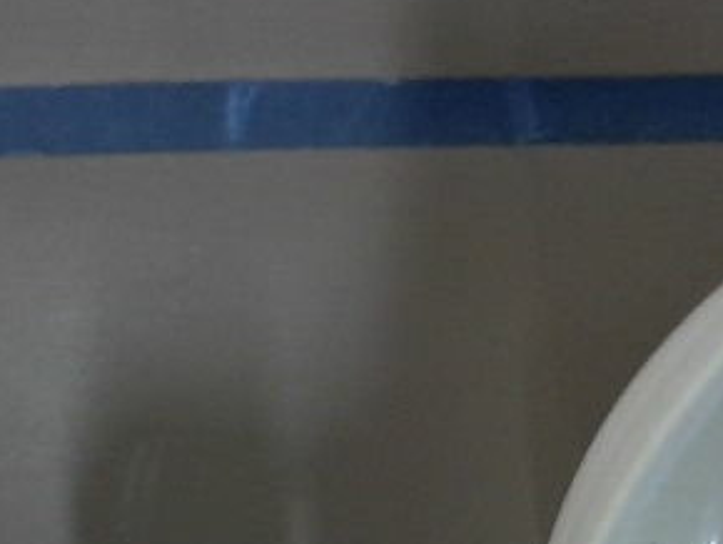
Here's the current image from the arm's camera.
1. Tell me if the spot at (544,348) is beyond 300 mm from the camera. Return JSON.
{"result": false}
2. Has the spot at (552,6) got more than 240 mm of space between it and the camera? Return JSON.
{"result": false}
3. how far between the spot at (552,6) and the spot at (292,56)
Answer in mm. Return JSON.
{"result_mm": 37}
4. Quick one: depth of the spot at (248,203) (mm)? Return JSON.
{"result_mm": 168}
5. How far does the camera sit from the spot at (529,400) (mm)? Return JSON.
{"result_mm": 173}
